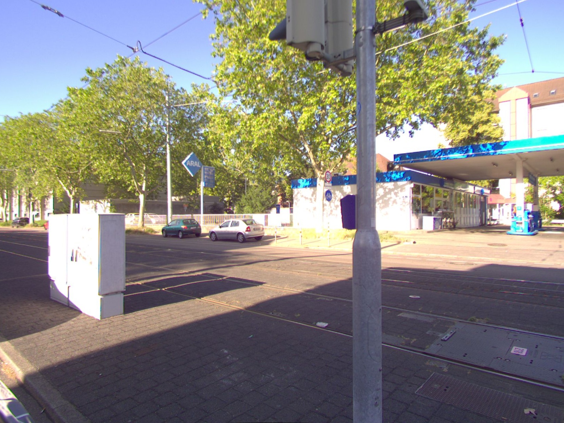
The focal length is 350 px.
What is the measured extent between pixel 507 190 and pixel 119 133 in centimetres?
5070

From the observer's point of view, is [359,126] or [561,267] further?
[561,267]

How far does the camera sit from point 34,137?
120ft

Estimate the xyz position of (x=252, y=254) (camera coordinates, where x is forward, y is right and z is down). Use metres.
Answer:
(12.65, -1.07, 1.51)

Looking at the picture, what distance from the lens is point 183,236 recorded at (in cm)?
2538

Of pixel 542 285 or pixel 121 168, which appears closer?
pixel 542 285

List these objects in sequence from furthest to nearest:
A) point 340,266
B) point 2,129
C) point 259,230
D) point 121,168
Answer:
point 2,129
point 121,168
point 259,230
point 340,266

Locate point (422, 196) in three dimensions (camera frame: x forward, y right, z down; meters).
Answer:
(24.98, 9.86, -0.99)

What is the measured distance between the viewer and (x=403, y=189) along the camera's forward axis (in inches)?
915

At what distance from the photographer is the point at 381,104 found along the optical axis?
1950mm

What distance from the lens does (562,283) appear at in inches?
276

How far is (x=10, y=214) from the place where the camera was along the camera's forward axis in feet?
255

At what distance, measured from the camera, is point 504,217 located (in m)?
48.8

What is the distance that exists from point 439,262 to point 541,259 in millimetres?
4109

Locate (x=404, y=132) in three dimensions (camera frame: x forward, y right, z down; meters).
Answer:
(21.22, 7.30, -4.62)

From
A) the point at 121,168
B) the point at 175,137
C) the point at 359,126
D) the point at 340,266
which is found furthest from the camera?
the point at 121,168

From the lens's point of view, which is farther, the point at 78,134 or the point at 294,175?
the point at 294,175

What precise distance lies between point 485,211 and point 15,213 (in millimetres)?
90092

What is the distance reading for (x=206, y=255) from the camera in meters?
12.6

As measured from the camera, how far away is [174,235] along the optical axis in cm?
2615

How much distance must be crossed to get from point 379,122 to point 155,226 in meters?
36.2

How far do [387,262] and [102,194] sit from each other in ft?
225

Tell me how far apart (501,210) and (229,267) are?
51.0 metres
